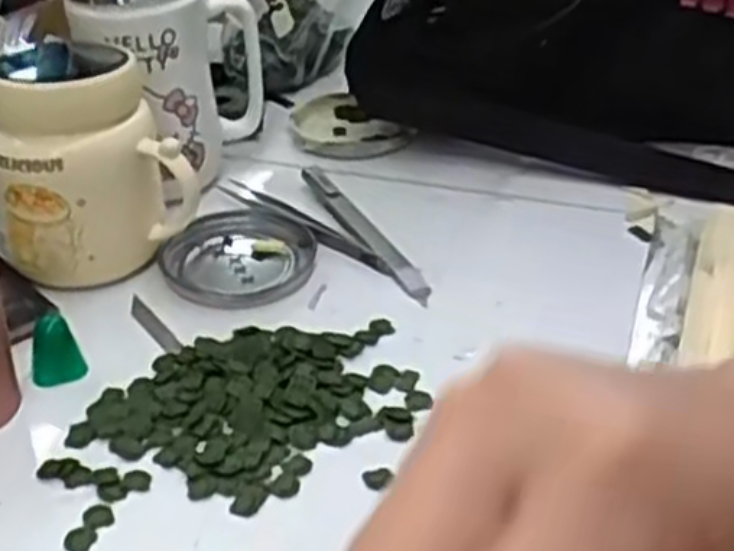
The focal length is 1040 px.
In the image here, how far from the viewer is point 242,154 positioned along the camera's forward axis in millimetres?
639

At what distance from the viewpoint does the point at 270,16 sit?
686 millimetres

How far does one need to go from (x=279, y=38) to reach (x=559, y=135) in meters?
0.20

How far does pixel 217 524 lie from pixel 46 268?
0.18 metres

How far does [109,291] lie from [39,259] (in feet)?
0.12

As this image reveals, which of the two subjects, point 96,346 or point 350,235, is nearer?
point 96,346

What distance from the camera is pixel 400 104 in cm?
61.4

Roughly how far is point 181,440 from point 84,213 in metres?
0.13

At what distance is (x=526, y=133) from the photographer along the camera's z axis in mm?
600

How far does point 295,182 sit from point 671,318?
215mm

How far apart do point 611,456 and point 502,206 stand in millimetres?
456

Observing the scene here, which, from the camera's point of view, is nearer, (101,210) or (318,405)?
(318,405)

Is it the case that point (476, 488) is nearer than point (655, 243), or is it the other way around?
point (476, 488)

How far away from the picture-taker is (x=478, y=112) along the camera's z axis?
59.5cm

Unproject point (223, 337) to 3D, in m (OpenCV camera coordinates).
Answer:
(-0.067, 0.029, 0.480)

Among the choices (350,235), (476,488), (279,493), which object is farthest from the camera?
(350,235)

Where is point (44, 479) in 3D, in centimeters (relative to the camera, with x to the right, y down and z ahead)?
(-12.8, 8.1, 40.2)

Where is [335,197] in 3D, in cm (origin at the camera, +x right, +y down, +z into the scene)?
(-1.8, -4.3, 57.6)

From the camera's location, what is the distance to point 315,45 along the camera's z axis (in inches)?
27.80

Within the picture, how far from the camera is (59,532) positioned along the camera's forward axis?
378 mm

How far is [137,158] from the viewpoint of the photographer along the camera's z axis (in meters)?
0.49

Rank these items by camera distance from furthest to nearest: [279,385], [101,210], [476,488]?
1. [101,210]
2. [279,385]
3. [476,488]

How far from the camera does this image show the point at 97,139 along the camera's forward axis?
473 millimetres
